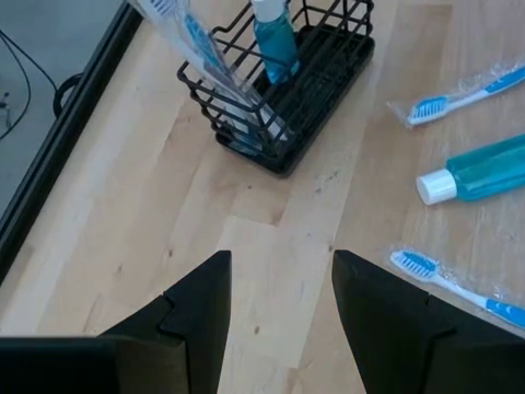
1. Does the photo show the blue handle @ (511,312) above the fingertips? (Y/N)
N
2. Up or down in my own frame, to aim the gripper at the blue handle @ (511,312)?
down
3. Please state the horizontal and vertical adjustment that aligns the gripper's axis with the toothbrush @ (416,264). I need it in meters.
right: 0.105 m, then down: 0.068 m
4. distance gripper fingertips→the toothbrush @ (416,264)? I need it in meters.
0.170 m
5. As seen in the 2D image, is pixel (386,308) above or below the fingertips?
below
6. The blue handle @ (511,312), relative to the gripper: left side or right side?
right
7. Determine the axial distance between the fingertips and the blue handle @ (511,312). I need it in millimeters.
91 mm
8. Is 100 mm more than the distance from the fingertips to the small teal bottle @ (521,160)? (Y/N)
N
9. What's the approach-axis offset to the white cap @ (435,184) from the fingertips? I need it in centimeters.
14.5 cm
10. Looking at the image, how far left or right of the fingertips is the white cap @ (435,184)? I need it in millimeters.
right: 124 mm
